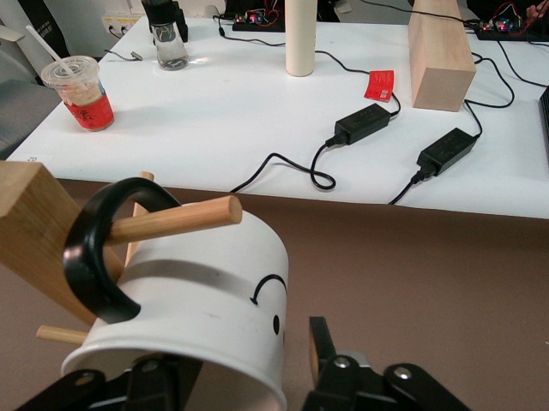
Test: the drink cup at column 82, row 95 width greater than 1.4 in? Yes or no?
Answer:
Yes
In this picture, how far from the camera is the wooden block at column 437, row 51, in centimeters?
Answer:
67.5 cm
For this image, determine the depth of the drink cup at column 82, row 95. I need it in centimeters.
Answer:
61.7 cm
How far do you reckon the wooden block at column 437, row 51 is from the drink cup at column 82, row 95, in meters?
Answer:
0.705 m
